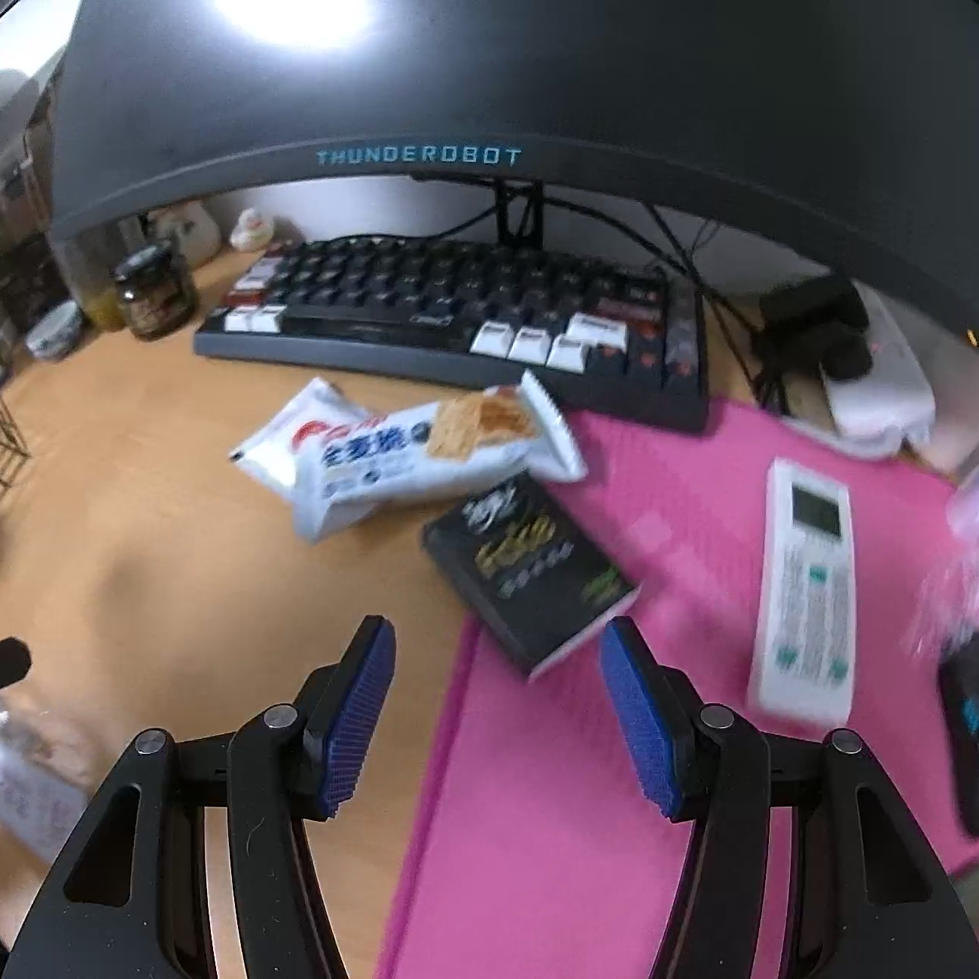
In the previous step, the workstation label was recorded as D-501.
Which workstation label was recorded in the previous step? D-501.
What is the true 3D distance from the cracker packet at (415,460) to the black box at (530,569), in centimeters? Just the number. 6.0
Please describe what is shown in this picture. A gripper reaches over a wooden desk partly covered by a pink mat, on which lie packaged snacks, a small black box, a white remote control and a keyboard in front of a large monitor.
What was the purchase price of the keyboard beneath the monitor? The photo cannot show this.
Hey, how wide's the black box at (530,569), in centimeters? Just the number. 6.2
How far back from the lens is the black box at (530,569), in centimeters? Just the number. 14.8
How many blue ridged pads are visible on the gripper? Two.
